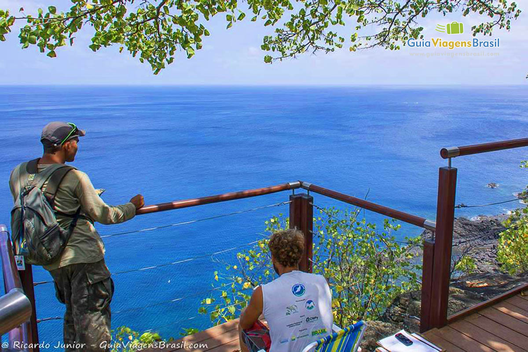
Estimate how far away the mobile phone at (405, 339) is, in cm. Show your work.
Opposite edges: (396, 334), (411, 345)
Actual size across the view: about 11.1 cm
Size in the image = sqrt((411 - 396)^2 + (345 - 334)^2) = 19 px
Focal length: about 440 px
Distance = focal length * actual size / size in the image = 440 * 11.1 / 19 = 257.1 cm
